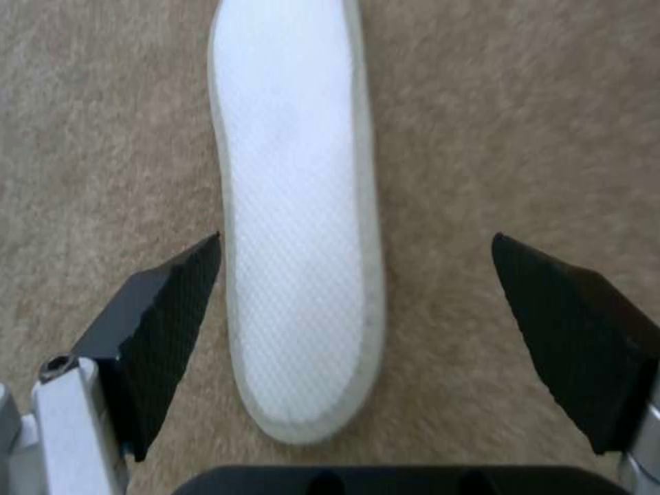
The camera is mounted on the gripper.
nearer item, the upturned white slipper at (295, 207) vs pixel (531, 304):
pixel (531, 304)
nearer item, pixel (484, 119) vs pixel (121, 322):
pixel (121, 322)
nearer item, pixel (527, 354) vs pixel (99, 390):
pixel (99, 390)
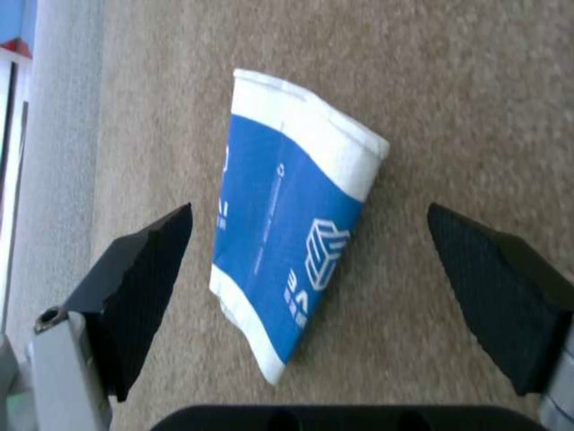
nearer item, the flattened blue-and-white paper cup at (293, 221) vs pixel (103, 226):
the flattened blue-and-white paper cup at (293, 221)
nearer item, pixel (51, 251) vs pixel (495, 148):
pixel (495, 148)
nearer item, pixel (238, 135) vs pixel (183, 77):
pixel (238, 135)
